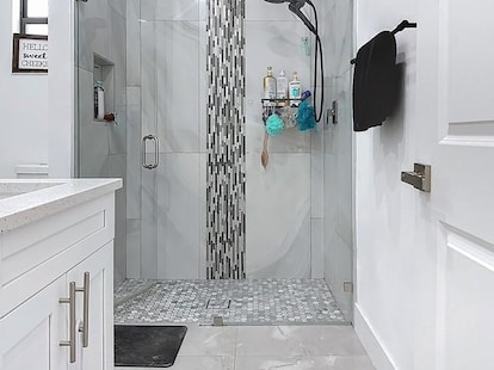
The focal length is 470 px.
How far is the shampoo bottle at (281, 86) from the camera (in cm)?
325.7
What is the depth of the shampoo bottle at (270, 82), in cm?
322.7
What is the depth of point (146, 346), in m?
2.262
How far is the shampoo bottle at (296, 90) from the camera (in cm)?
318.9
